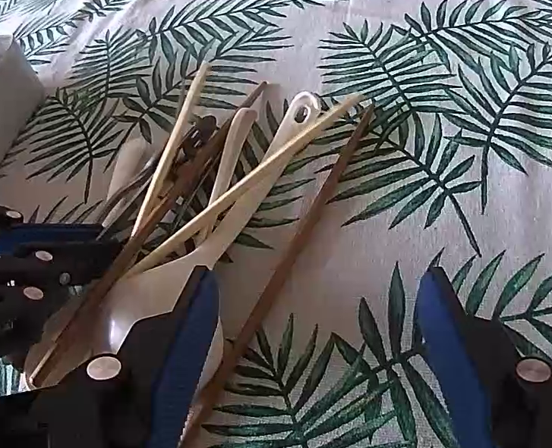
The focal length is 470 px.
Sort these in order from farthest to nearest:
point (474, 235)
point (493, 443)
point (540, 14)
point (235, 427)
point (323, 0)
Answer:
1. point (323, 0)
2. point (540, 14)
3. point (474, 235)
4. point (235, 427)
5. point (493, 443)

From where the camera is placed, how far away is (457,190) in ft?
0.672

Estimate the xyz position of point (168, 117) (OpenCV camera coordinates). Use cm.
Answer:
(-6.6, -6.3, 27.4)

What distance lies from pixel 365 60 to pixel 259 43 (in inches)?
3.00

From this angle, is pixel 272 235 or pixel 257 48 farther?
pixel 257 48

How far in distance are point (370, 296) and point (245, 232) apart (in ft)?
0.214

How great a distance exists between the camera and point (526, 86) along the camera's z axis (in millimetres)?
231

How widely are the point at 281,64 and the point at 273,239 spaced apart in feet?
0.421

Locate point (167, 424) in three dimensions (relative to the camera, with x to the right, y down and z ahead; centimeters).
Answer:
(-2.0, 3.6, 7.7)

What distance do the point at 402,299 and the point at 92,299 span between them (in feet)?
0.410

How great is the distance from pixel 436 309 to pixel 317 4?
0.893 feet

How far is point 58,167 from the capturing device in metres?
0.271

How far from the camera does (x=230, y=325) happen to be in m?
0.193

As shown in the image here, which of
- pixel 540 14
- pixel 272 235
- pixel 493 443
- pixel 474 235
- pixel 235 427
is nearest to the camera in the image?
pixel 493 443

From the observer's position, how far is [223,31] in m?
0.317

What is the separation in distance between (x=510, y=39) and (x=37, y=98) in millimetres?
338

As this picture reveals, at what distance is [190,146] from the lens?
239 millimetres

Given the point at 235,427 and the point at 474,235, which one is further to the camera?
the point at 474,235

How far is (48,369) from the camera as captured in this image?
17.1 cm

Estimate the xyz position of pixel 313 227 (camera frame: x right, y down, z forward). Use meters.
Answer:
(0.017, 0.002, 0.210)

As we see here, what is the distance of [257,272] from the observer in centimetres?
20.4

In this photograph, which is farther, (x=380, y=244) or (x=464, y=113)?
(x=464, y=113)

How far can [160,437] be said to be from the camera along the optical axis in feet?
0.239
